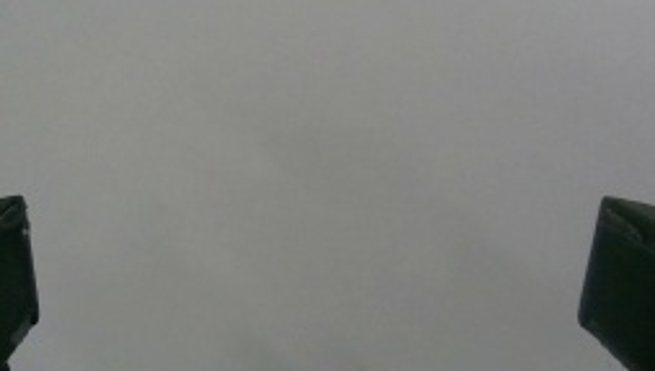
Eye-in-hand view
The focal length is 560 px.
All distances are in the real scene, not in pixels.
Measured point to point, pixel [199, 315] and pixel [326, 323] are 40 millimeters apart.
The distance from pixel [393, 42] to pixel [171, 119] is 108 millimeters.
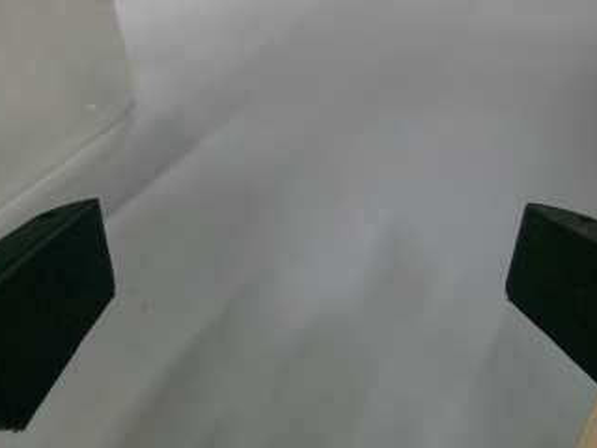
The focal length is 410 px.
Measured point to point, pixel [463, 68] and pixel [383, 200] are 100 millimeters apart.
The distance from pixel [295, 432] to pixel [299, 327] is 31 millimeters.
